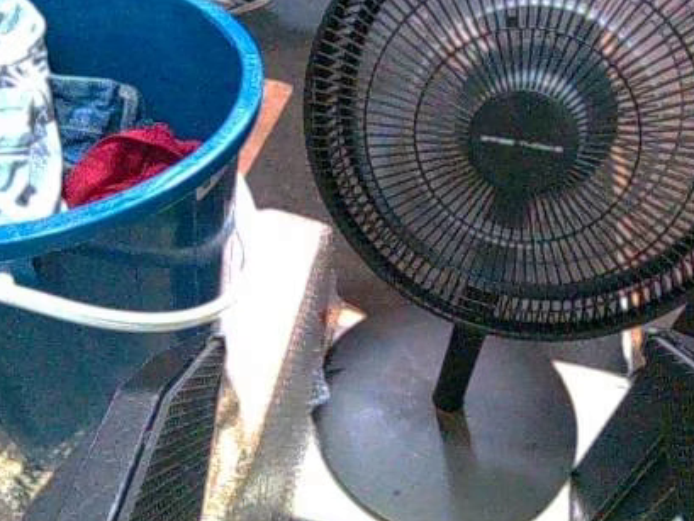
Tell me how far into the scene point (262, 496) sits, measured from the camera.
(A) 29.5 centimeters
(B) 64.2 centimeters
(B)
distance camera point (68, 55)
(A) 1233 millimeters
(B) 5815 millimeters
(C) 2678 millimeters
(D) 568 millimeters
(D)
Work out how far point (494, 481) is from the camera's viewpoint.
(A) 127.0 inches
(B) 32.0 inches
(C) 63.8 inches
(B)
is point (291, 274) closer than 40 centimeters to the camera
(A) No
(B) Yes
(A)
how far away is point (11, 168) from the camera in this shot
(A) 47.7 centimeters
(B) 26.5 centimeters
(A)
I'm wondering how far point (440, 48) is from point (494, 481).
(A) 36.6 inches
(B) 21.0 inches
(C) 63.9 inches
(B)
